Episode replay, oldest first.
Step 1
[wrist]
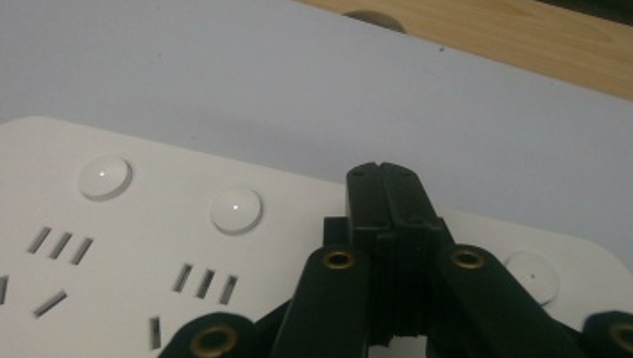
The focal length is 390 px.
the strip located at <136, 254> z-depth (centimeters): 10.3
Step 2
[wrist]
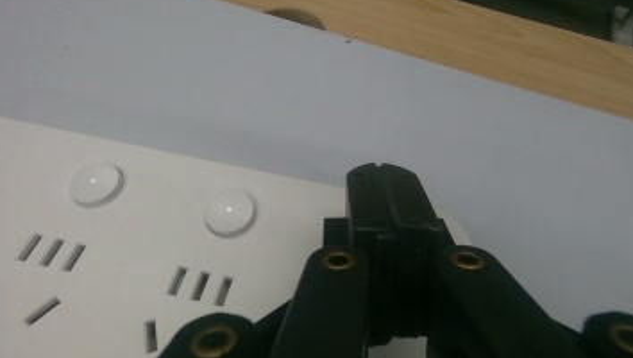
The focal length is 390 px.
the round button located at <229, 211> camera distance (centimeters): 10.8
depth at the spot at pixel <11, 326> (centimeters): 9.3
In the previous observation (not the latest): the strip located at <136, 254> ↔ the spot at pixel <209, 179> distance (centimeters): 2.8
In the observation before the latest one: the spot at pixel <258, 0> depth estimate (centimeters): 20.8
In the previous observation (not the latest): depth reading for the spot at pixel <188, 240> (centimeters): 10.5
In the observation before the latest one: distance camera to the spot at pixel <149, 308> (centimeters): 9.6
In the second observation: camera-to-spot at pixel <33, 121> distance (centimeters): 16.7
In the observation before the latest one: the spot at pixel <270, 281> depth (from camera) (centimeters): 9.9
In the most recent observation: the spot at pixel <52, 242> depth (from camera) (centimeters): 10.4
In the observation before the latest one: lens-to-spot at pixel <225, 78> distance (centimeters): 18.0
